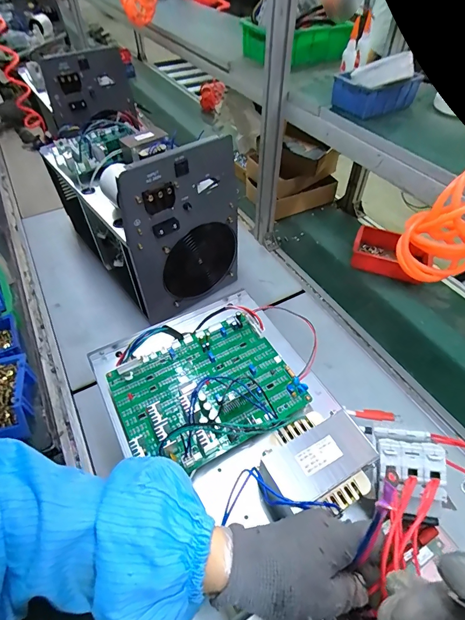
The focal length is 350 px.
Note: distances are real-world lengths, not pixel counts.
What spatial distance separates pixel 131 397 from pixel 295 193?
84.4cm

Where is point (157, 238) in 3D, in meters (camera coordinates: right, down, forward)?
(-0.141, -0.134, 0.657)

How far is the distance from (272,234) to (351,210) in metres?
0.30

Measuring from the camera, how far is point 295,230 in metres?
1.09

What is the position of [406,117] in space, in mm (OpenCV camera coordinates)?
(316, -350, 634)

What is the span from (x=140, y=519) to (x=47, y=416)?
1.701 feet

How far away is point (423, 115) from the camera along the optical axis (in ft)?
2.14

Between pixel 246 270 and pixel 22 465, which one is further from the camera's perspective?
pixel 246 270

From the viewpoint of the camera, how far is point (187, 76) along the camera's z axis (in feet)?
6.16

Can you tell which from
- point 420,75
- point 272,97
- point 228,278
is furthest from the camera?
point 228,278

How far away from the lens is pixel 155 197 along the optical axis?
60.6 centimetres

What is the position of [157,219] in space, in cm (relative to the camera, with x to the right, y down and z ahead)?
(-13.5, -16.4, 63.3)

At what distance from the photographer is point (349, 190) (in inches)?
43.06

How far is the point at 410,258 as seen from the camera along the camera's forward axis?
46.3 cm

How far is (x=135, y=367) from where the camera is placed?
45.0 centimetres

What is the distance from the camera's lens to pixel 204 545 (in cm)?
24.6

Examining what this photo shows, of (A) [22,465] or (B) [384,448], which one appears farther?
(B) [384,448]

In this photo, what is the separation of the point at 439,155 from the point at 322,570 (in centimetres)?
61.5

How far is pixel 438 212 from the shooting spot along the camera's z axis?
411 mm

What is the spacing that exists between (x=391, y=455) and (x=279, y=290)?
2.045 ft

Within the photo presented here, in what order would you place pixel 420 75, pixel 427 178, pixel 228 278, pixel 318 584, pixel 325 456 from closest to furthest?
pixel 318 584 < pixel 325 456 < pixel 427 178 < pixel 420 75 < pixel 228 278

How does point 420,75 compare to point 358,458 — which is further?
point 420,75

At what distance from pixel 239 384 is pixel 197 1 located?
1.82m
